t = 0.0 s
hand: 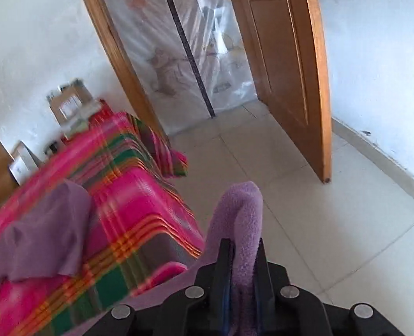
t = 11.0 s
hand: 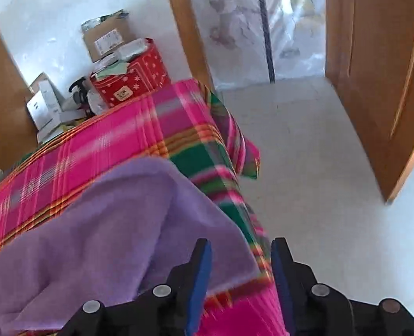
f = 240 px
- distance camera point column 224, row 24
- 1210 mm
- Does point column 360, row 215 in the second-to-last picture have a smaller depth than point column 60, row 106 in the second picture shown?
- Yes
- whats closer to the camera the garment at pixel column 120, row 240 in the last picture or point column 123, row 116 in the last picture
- The garment at pixel column 120, row 240 in the last picture
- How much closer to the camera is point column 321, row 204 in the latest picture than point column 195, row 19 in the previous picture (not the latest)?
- 541 mm
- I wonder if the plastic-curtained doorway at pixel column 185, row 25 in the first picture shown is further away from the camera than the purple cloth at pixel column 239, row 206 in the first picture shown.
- Yes
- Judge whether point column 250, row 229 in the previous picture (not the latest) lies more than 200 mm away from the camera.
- No
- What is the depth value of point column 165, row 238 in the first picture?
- 213 mm
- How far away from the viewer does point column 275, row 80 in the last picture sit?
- 1493 mm
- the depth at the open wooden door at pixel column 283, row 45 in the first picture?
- 884 mm
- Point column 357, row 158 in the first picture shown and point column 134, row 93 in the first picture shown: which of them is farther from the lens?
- Point column 134, row 93 in the first picture shown
